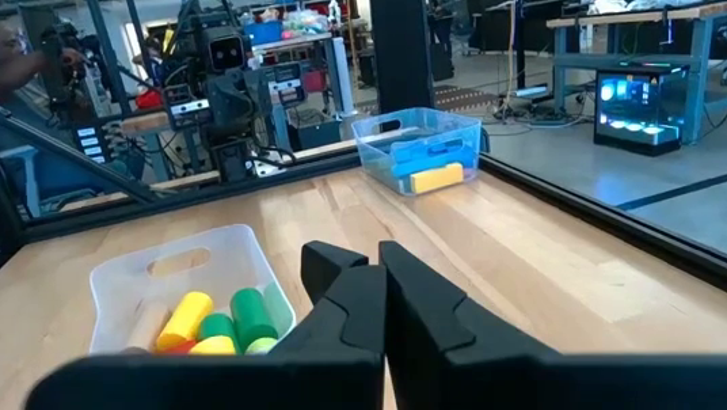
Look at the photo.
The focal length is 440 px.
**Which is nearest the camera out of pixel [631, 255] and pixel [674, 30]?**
Pixel [631, 255].

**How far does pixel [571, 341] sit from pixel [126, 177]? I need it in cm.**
About 69.4 centimetres.

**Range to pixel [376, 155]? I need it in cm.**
About 66.9 centimetres.

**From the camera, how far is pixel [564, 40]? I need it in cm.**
About 354.8 centimetres.

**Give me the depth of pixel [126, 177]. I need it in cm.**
About 72.5 centimetres.

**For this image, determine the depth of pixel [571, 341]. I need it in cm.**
About 32.8 centimetres.

